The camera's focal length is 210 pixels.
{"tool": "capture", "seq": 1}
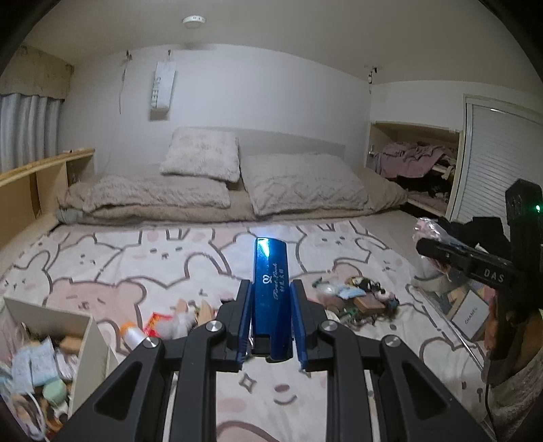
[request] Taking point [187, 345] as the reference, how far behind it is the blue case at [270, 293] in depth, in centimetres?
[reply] 5 centimeters
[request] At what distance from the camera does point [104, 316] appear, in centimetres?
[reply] 32 centimeters
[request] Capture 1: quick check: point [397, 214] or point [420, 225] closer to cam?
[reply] point [420, 225]
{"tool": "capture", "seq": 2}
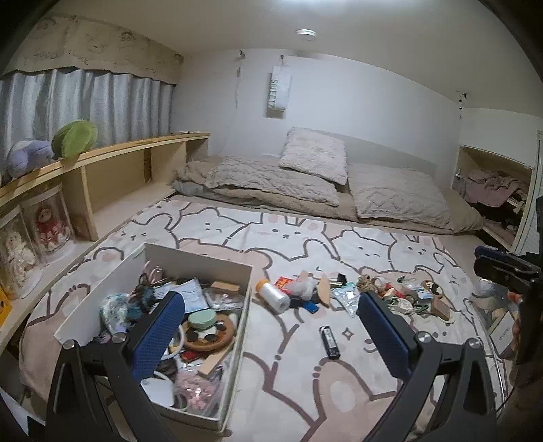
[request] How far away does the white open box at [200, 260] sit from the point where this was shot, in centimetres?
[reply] 42 centimeters
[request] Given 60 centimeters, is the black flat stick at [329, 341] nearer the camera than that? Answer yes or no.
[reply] yes
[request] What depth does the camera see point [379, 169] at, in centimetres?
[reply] 110 centimeters
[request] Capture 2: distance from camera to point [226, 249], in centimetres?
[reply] 66 centimeters
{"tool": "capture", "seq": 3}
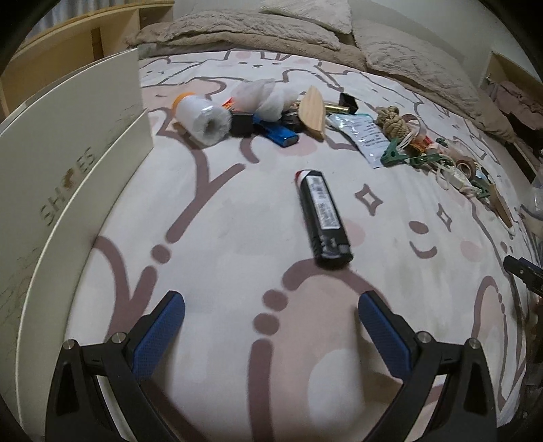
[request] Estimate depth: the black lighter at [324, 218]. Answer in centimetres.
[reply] 14 centimeters
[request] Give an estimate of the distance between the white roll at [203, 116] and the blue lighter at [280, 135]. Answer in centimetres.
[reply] 8 centimeters
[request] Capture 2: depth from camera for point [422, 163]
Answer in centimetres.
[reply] 118 centimeters
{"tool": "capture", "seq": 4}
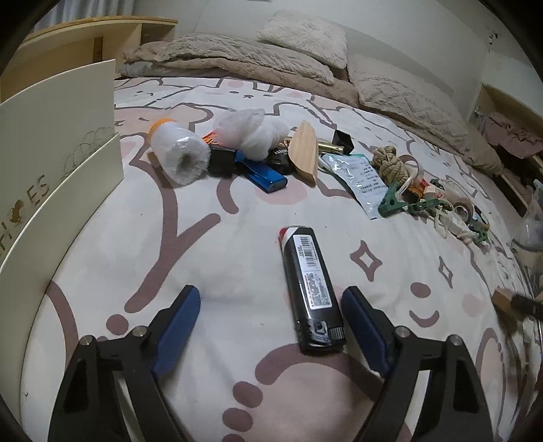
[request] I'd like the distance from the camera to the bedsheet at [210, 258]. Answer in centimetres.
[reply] 12 centimeters
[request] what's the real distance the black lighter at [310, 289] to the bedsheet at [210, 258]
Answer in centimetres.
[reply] 6 centimeters
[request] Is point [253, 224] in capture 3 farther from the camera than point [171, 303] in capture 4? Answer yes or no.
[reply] yes
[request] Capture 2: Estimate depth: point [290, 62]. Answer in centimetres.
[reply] 100 centimeters
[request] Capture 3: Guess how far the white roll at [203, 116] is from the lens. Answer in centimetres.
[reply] 17 centimeters
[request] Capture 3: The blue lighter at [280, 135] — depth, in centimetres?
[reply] 19 centimeters
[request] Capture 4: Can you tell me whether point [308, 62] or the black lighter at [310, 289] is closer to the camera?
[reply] the black lighter at [310, 289]
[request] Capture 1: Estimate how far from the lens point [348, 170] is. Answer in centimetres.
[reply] 114 centimeters
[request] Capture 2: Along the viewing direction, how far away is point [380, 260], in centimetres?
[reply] 67 centimeters
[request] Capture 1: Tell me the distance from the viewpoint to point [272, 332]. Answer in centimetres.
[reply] 10 centimeters
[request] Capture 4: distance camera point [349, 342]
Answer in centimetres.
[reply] 10 centimeters
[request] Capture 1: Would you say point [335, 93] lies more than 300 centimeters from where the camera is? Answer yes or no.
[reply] no
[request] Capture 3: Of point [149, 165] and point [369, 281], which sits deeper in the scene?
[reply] point [149, 165]
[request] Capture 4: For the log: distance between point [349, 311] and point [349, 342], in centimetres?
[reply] 2 centimeters
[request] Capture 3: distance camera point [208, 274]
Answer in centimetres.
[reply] 12 centimeters
